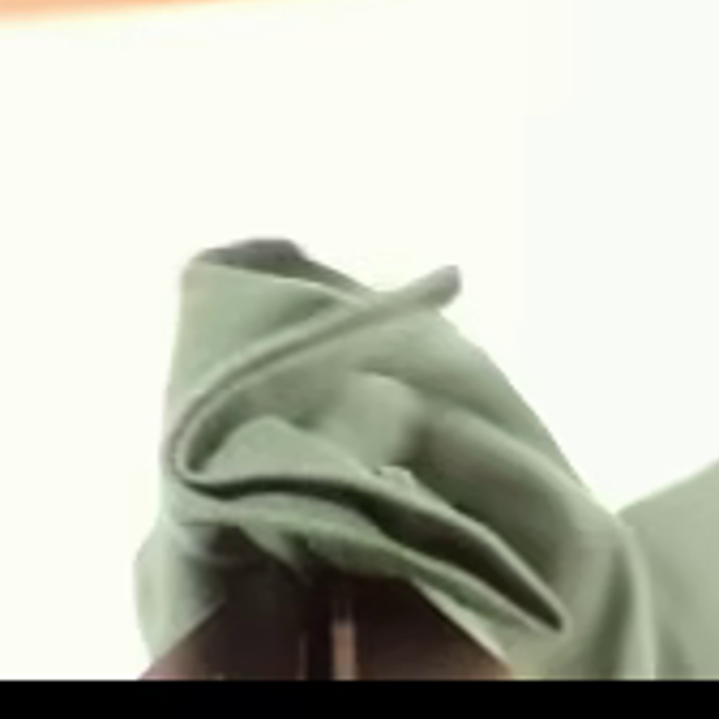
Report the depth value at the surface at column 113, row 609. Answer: Roughly 45.2 centimetres from the viewpoint.
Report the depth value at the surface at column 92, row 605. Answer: Roughly 45.3 centimetres from the viewpoint.
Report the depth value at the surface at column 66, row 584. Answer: Roughly 45.6 centimetres from the viewpoint.
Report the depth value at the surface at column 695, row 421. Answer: Roughly 45.5 centimetres from the viewpoint.
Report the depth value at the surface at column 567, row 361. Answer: Roughly 46.7 centimetres from the viewpoint.
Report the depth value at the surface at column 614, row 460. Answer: Roughly 45.3 centimetres from the viewpoint.
